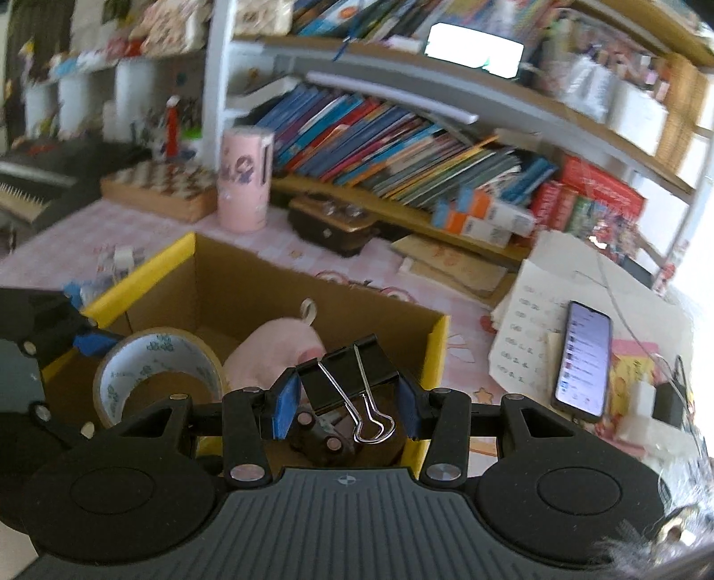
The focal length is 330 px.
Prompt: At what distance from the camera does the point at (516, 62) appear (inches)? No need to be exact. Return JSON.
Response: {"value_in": 15}

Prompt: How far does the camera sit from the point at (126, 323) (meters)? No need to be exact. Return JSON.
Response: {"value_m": 0.23}

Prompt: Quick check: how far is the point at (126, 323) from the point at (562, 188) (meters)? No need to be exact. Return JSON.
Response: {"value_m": 0.70}

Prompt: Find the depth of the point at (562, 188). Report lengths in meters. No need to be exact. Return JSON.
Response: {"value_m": 0.52}

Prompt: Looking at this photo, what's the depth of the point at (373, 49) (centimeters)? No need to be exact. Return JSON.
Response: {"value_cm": 44}

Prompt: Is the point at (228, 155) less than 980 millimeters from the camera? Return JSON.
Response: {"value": true}

